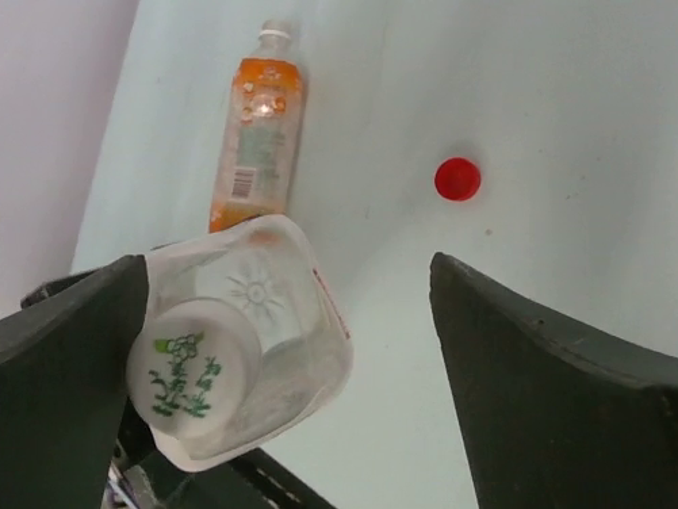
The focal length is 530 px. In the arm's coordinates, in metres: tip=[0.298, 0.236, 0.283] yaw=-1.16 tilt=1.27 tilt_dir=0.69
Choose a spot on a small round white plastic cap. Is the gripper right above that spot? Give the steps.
Small round white plastic cap: at (194, 366)
Where the gripper would land: (567, 311)
Offset right in the picture ≈ -0.004 m
Offset up in the picture ≈ -0.028 m
Picture right, in the arm's axes = (cos(yaw), sin(yaw)) = (cos(-1.16), sin(-1.16)) = (0.399, -0.917)
Picture up, in the arm's axes = (-sin(yaw), cos(yaw)) = (0.917, 0.399)
Move = offset right · picture right + offset up · picture up = -0.004 · (0.399, -0.917) + (-0.028) · (0.917, 0.399) = (-0.027, -0.008) m
Target = tip + move = (0.298, 0.236) + (-0.027, -0.008) = (0.271, 0.228) m
Distance to move = √((-0.027)² + (-0.008)²) = 0.028 m
Lined up (within 0.02 m)? 0.028 ≥ 0.02, so no
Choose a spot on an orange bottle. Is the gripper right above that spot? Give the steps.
Orange bottle: at (265, 108)
Where the gripper would land: (567, 311)
Offset right in the picture ≈ -0.214 m
Offset up in the picture ≈ 0.190 m
Picture right, in the arm's axes = (cos(yaw), sin(yaw)) = (cos(-1.16), sin(-1.16)) = (0.399, -0.917)
Picture up, in the arm's axes = (-sin(yaw), cos(yaw)) = (0.917, 0.399)
Move = offset right · picture right + offset up · picture up = -0.214 · (0.399, -0.917) + 0.190 · (0.917, 0.399) = (0.089, 0.272) m
Target = tip + move = (0.298, 0.236) + (0.089, 0.272) = (0.387, 0.508) m
Distance to move = √(0.089² + 0.272²) = 0.286 m
Lined up (within 0.02 m)? 0.286 ≥ 0.02, so no
